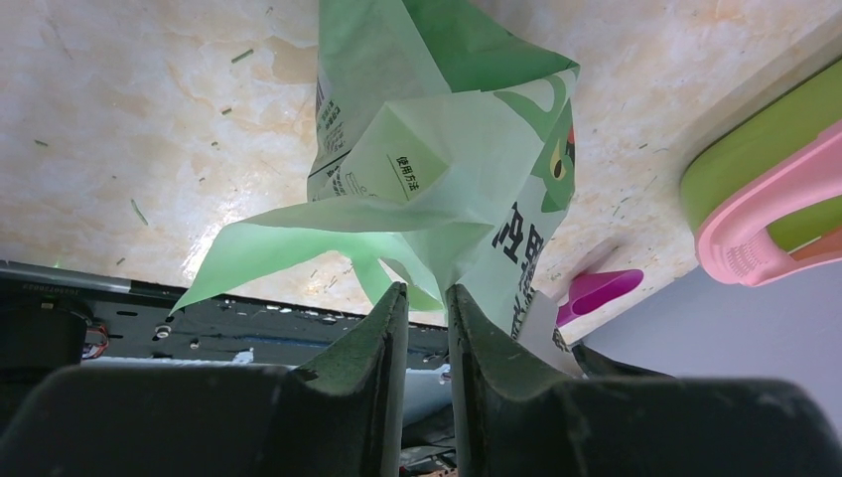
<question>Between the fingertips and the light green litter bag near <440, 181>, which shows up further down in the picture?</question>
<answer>the fingertips</answer>
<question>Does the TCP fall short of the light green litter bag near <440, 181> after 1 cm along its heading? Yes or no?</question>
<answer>yes</answer>
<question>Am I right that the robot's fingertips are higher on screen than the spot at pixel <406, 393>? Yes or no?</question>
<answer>yes</answer>
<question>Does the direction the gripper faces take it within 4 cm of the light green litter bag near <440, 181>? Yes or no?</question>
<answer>yes</answer>
